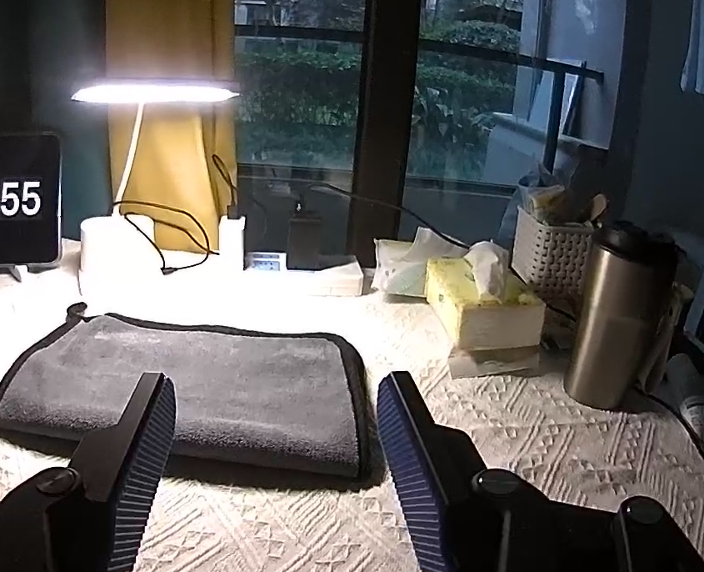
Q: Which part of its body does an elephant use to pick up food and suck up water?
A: An elephant uses its trunk.
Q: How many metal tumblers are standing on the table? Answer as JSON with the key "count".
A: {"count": 1}
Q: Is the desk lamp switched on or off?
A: The desk lamp is switched on.
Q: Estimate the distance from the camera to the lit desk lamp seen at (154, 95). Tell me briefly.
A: Maybe 420 mm.
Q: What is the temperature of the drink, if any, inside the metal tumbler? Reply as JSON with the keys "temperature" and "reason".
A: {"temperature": null, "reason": "A photo can't show how warm or cold the contents of the tumbler are."}
